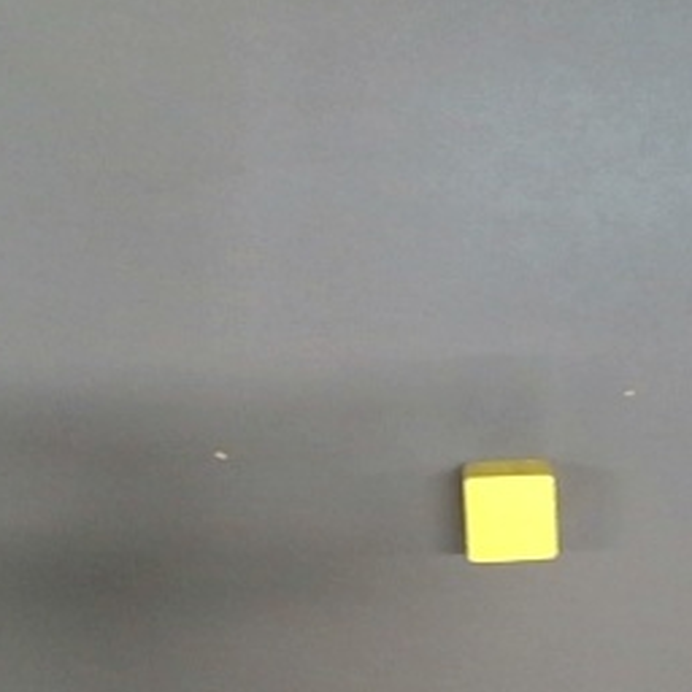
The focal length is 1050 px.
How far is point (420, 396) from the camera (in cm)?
62.2
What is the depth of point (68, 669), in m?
0.661
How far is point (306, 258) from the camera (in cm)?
60.7
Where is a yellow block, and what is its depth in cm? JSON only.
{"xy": [509, 493], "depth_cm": 58.7}
